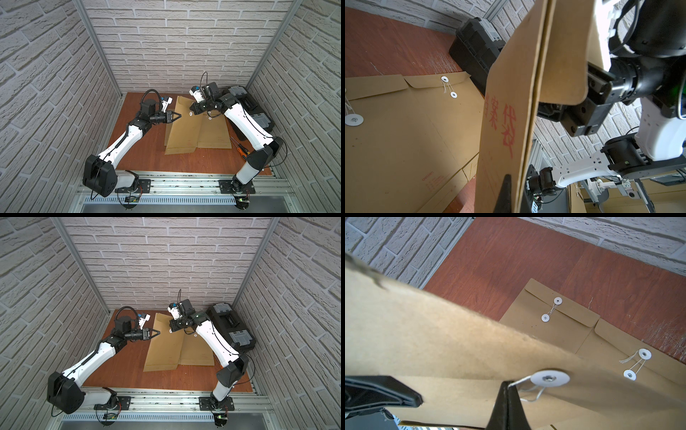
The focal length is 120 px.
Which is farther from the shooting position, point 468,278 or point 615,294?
point 468,278

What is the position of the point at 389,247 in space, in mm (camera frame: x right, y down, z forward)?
(-451, -261, 447)

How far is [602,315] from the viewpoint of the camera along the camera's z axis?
0.339 metres

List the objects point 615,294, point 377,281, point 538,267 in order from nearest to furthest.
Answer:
point 377,281, point 615,294, point 538,267

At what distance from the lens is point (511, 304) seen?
408 millimetres

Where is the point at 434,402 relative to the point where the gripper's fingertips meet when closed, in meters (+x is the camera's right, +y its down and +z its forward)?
(-0.078, 0.028, 0.029)

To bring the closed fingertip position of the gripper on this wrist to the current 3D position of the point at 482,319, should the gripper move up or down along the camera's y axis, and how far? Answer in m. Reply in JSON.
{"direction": "up", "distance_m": 0.051}

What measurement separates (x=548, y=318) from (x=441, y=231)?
23.97 inches

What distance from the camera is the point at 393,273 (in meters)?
0.494

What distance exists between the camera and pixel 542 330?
1.199ft

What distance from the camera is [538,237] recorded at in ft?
1.472

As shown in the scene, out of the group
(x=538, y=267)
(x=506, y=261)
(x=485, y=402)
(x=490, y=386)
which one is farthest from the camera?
(x=506, y=261)

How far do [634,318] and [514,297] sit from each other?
33.9 centimetres

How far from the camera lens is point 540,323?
0.372 m

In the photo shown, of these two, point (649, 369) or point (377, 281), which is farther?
point (649, 369)

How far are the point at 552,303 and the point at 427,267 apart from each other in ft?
1.984

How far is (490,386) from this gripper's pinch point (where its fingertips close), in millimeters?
17

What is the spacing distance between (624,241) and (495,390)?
1.574 feet

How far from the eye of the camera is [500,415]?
6.3 centimetres

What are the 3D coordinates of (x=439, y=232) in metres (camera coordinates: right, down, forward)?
(-0.324, -0.383, 0.552)

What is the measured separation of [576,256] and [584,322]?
0.210m

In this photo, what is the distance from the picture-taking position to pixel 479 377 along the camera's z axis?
0.302 ft

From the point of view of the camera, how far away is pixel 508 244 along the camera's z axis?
0.475 m

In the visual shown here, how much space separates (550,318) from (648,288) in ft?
0.887

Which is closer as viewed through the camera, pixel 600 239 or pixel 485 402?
pixel 485 402

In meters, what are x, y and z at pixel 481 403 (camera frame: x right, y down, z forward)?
(-0.029, 0.079, 0.123)

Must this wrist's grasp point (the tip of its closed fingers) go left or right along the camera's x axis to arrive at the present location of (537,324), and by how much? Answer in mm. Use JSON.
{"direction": "right", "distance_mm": 86}
